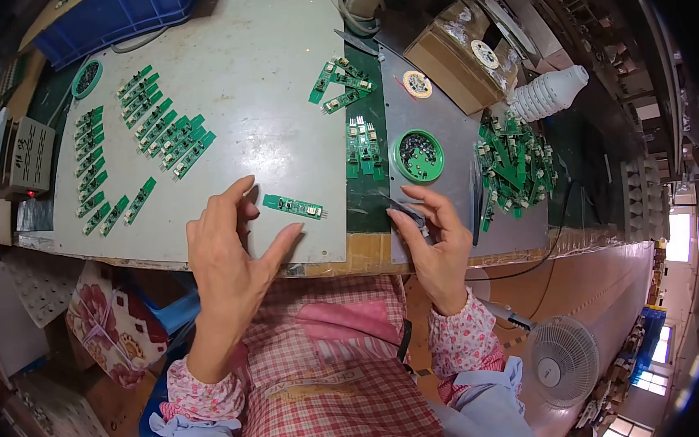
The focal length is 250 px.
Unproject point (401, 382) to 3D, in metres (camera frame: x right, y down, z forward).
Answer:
(0.065, 0.196, 0.254)

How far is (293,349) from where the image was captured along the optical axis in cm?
34.9

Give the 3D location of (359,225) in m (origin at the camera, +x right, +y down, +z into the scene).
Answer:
(0.012, 0.008, 0.288)

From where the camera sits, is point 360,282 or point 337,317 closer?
point 337,317

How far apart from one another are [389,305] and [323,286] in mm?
134

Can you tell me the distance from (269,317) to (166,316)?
0.372 meters

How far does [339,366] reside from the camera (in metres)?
0.305

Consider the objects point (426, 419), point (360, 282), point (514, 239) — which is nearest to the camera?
point (426, 419)

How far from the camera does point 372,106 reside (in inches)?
11.48

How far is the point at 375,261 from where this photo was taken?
0.946 ft

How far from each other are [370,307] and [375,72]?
39.6 centimetres

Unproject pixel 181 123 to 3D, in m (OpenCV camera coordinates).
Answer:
(-0.193, -0.114, 0.232)

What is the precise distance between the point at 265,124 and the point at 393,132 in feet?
0.507

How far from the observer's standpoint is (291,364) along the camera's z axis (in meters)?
0.328

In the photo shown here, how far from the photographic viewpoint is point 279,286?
0.429 meters

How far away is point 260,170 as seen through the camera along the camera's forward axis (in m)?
0.256

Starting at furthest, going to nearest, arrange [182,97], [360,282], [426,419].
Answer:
[360,282] → [182,97] → [426,419]

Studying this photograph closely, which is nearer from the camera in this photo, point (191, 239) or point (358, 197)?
point (191, 239)

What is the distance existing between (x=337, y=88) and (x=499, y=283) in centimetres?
170.4

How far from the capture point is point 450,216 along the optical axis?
23.6cm

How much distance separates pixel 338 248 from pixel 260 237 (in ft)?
0.279

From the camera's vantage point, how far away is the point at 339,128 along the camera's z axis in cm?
27.7
